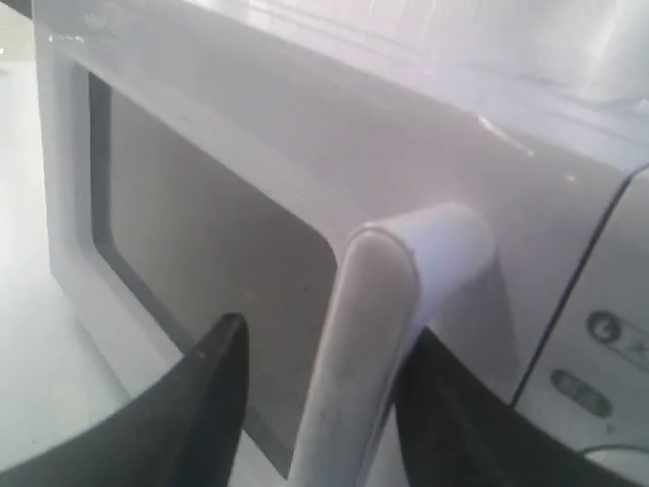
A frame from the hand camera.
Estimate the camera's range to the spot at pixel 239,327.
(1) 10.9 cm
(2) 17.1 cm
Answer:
1
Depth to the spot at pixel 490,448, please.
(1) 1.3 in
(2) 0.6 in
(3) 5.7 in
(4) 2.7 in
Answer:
4
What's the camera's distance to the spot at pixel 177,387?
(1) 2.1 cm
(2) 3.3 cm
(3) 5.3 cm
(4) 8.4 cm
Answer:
4
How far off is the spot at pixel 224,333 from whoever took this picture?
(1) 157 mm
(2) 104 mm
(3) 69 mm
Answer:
2
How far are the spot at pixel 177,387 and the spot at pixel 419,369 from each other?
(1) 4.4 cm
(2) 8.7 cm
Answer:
1
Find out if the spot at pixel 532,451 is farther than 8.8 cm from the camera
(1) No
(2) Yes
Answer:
1
